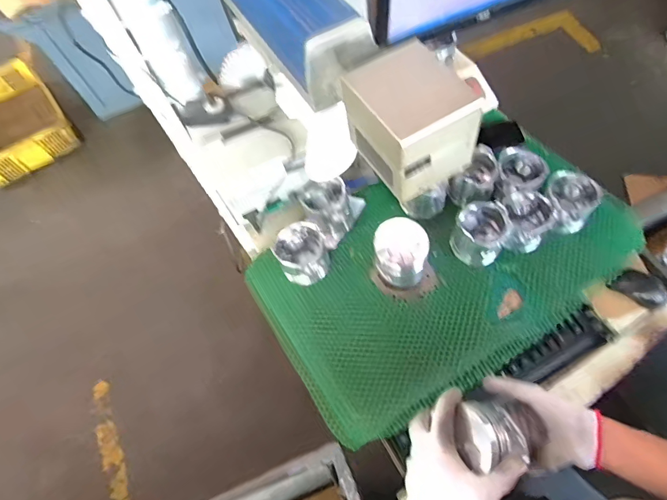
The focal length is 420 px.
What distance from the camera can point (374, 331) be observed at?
73.2 centimetres

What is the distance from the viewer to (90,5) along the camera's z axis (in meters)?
0.690

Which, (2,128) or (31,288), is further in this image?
(2,128)

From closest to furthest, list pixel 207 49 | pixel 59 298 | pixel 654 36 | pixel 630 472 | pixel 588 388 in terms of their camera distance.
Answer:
1. pixel 630 472
2. pixel 588 388
3. pixel 207 49
4. pixel 59 298
5. pixel 654 36

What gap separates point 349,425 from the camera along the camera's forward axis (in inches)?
26.50

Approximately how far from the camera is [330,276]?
2.588 feet

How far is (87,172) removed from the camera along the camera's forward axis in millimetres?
2010

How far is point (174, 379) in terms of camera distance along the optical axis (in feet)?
4.828

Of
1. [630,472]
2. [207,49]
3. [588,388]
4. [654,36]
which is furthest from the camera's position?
[654,36]

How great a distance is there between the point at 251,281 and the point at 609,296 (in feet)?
2.237

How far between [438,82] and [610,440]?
1.393ft

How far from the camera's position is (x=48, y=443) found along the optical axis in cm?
167.3

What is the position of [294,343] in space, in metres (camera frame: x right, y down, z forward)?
(-0.066, 0.166, 0.742)

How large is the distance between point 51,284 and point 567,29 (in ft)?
8.784

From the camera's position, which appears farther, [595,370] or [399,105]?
[595,370]

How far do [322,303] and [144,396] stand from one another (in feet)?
3.315

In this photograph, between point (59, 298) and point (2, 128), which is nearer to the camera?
point (59, 298)

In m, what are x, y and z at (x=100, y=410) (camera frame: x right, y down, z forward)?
(-0.790, 0.550, 1.494)

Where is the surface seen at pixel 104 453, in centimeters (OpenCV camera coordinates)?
(-73.5, 65.9, 140.9)

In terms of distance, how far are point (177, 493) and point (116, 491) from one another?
0.204 m

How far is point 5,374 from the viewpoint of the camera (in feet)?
5.608

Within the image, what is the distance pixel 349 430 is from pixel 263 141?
53.0cm

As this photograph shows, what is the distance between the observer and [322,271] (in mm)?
793
